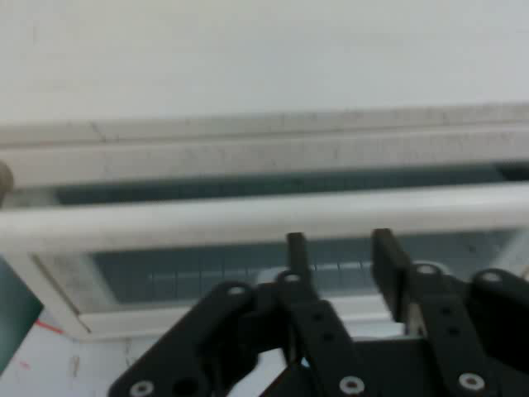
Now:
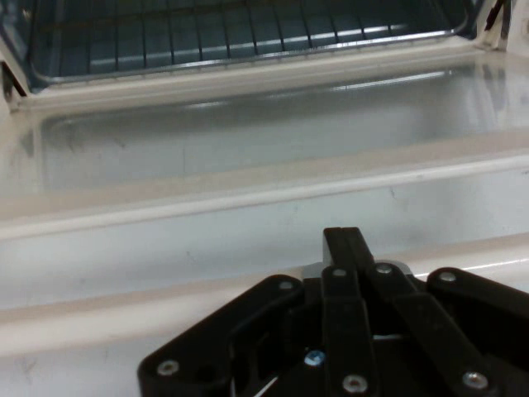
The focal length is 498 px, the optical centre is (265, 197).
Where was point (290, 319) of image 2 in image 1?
moved
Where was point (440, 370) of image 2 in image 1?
on the gripper
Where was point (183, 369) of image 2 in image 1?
on the gripper
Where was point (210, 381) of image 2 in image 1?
on the gripper
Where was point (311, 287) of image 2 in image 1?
on the gripper
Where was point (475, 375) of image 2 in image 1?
on the gripper
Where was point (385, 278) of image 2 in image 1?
on the gripper
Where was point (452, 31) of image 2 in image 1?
hidden
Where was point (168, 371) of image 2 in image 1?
on the gripper
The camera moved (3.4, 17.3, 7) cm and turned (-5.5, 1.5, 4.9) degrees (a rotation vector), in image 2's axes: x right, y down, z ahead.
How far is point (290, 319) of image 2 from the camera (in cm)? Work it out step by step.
Same point in image 1: it moved, so can't triangulate
Estimated depth ≈ 13.5 cm
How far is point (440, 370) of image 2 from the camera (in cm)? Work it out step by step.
Same point in image 1: it moves with the camera, so can't triangulate
Estimated depth ≈ 9.7 cm
